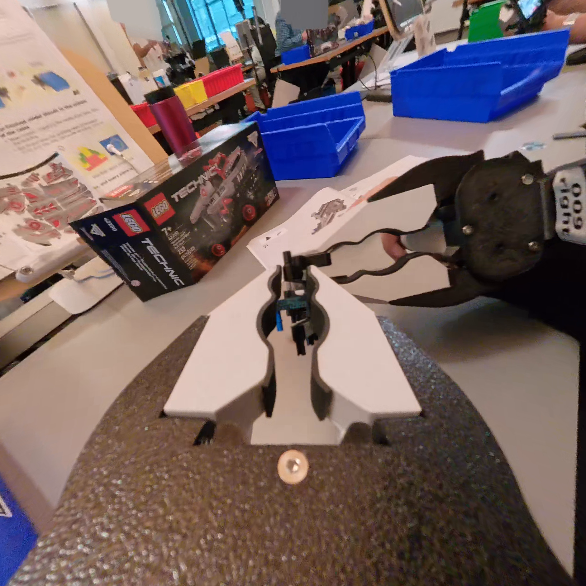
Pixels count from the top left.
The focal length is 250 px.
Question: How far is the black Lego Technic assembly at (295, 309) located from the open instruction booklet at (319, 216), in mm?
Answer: 297 mm

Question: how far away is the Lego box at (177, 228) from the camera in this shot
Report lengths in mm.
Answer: Estimated at 347 mm.

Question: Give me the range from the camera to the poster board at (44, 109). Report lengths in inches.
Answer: It's 13.8 in away.

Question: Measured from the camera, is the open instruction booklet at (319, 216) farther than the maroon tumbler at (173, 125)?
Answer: No.

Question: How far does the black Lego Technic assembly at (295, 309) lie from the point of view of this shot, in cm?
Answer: Roughly 15.2 cm from the viewpoint.

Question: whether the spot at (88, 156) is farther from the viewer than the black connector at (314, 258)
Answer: Yes.

